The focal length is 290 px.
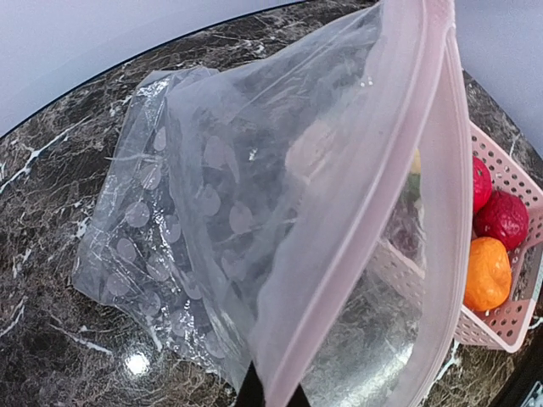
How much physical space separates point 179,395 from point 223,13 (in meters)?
0.587

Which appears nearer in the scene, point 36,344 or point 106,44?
point 36,344

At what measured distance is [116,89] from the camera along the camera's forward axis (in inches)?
14.68

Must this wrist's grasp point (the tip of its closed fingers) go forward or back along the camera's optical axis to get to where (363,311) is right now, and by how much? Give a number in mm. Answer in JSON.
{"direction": "forward", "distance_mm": 178}

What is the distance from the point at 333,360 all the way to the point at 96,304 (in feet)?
0.816

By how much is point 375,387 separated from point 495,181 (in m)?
0.288

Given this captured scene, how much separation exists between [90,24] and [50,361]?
46.0 centimetres

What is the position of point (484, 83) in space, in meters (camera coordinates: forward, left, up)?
(0.456, -0.464, 0.256)

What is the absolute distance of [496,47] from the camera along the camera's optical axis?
1.308 feet

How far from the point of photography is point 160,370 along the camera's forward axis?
240 millimetres

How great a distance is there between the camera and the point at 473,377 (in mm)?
239

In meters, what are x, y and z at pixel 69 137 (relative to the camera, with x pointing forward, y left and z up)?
(0.337, 0.271, 0.094)

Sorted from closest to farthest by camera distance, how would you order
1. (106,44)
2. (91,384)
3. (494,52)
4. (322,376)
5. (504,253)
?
1. (322,376)
2. (91,384)
3. (504,253)
4. (106,44)
5. (494,52)

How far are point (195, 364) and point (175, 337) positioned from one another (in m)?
0.032

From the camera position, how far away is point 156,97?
1.183 ft

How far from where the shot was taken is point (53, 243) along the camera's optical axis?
280mm

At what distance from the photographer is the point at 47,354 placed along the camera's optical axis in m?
0.230

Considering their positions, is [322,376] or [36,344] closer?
[322,376]

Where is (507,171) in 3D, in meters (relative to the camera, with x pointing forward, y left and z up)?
(0.270, -0.300, 0.041)

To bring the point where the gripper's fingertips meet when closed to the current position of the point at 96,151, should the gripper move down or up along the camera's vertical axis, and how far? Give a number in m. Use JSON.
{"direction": "up", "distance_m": 0.123}

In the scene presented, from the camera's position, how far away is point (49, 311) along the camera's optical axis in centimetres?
24.9

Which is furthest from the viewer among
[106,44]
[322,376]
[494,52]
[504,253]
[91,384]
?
[494,52]

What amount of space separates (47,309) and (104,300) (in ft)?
0.262

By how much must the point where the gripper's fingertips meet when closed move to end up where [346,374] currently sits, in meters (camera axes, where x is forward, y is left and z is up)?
(0.155, -0.079, -0.114)

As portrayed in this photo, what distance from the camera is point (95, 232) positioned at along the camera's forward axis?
0.284m

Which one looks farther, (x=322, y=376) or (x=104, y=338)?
(x=104, y=338)

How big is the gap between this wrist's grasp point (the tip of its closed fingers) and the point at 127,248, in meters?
0.230
